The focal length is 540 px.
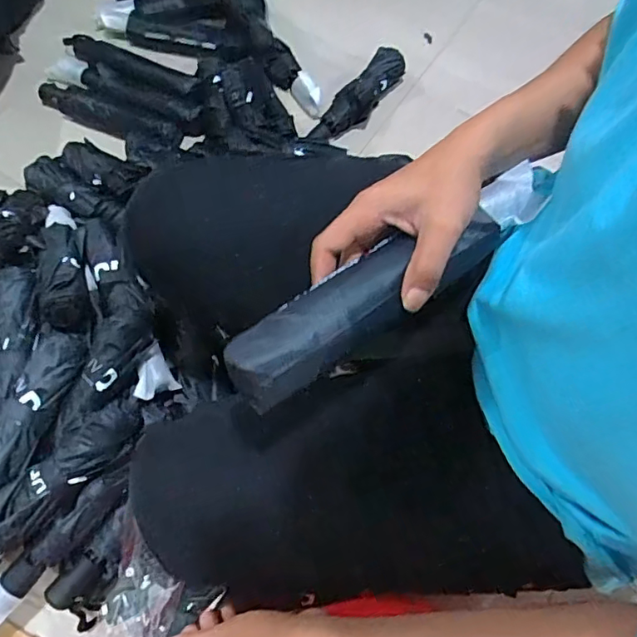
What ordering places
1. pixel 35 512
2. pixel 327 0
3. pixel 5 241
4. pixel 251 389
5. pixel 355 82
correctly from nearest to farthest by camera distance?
pixel 251 389, pixel 35 512, pixel 5 241, pixel 355 82, pixel 327 0

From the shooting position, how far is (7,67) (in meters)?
1.018

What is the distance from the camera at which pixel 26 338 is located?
2.117ft

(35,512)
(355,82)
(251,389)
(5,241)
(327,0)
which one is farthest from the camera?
(327,0)

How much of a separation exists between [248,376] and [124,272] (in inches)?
17.42

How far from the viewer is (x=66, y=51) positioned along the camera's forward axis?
1.027 meters

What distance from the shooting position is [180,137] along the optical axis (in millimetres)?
937

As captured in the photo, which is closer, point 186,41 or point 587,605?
point 587,605

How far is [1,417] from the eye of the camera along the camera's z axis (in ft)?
1.953

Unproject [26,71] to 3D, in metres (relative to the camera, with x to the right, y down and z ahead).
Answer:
(-0.548, -0.464, 1.012)

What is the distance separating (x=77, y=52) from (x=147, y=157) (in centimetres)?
35.3

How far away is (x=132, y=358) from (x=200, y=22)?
2.466ft

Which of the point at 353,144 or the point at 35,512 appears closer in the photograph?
the point at 35,512

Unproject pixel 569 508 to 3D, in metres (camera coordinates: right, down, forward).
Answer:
(0.189, 0.143, 0.406)

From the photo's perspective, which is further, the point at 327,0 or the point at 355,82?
the point at 327,0

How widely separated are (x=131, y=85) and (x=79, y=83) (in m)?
0.135

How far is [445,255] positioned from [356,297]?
2.69 inches

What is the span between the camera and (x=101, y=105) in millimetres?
952

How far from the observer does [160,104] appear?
3.091 feet

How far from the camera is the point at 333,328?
0.369 metres

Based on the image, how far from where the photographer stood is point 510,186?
44.9 centimetres

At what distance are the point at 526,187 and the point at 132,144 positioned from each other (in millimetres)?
769

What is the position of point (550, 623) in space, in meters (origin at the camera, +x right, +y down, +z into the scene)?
(0.170, 0.224, 0.396)
